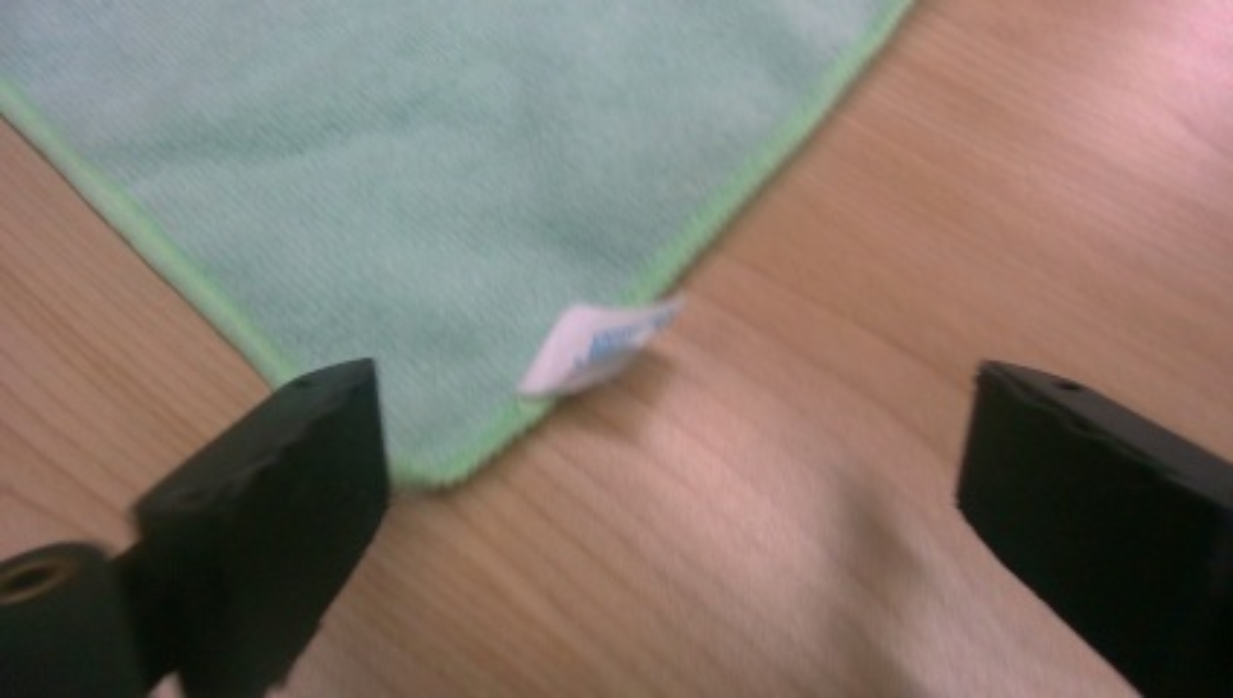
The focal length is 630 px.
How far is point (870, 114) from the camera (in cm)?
15.9
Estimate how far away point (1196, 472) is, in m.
0.06
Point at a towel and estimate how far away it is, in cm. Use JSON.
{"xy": [396, 173], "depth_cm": 15.5}
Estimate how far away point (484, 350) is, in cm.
13.4
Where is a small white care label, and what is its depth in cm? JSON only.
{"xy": [600, 335], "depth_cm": 13.4}
